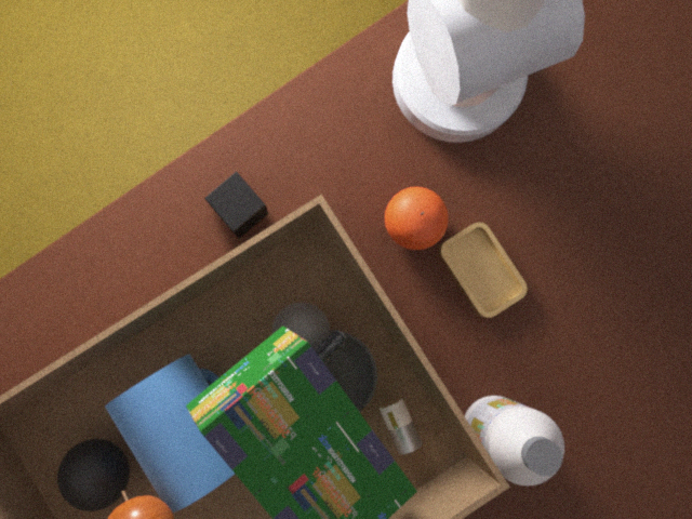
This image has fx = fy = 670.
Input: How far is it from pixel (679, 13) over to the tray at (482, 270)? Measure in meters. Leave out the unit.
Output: 0.360
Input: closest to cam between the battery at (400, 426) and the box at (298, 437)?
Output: box
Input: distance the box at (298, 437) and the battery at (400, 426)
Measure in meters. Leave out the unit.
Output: 0.173
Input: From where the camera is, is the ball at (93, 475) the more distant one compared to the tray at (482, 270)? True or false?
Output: False
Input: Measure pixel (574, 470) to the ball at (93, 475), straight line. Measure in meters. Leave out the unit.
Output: 0.480
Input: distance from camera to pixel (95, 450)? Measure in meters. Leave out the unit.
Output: 0.624
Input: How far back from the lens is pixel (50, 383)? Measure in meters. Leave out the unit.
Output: 0.632
